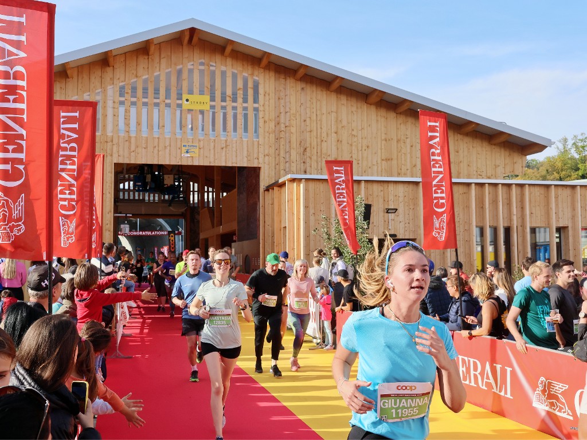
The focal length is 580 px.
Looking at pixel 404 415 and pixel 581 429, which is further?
pixel 581 429

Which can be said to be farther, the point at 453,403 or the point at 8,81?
the point at 8,81

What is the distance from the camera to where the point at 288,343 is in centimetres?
1282

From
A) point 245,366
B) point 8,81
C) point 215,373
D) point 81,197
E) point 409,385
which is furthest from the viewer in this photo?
point 245,366

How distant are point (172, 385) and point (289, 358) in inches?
120

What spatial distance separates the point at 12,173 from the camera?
4.63m

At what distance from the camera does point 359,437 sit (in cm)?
265

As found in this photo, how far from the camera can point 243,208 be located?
2614cm

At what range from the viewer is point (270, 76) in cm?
2238

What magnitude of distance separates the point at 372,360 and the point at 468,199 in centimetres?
1906

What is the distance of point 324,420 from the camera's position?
651 centimetres

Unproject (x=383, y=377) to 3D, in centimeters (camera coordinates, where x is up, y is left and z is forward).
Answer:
(-72, -41, 263)

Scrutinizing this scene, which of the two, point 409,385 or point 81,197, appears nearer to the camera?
point 409,385

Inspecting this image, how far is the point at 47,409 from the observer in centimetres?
207

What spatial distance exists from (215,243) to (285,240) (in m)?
15.6

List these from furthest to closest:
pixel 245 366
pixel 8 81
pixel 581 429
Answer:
1. pixel 245 366
2. pixel 8 81
3. pixel 581 429

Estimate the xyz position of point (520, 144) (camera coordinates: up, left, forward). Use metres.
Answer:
(3.13, -9.35, 23.86)

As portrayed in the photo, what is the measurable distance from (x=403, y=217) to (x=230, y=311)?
1485 cm

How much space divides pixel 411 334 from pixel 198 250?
1060 centimetres

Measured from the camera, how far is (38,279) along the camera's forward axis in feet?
18.8

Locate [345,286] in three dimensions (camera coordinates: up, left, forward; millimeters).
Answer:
(-1209, -957, 10562)

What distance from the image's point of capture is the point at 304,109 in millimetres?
22562

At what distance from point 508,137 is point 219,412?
20.4 meters
